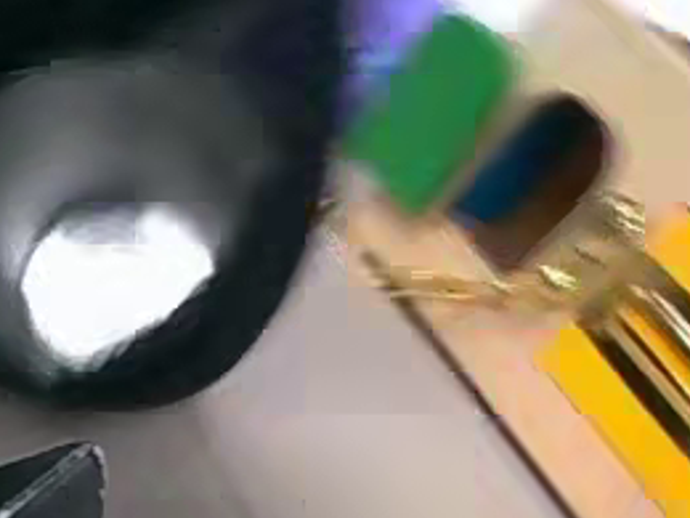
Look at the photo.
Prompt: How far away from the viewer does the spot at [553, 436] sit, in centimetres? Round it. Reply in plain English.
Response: The depth is 36 cm.

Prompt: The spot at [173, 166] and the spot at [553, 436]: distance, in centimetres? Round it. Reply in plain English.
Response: 22 cm or so.

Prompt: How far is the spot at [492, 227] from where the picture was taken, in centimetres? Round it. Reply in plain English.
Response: The camera is 38 cm from the spot at [492, 227].

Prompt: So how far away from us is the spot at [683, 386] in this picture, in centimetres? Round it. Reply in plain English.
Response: Roughly 33 cm from the viewpoint.

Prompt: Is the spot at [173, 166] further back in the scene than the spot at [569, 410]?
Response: no

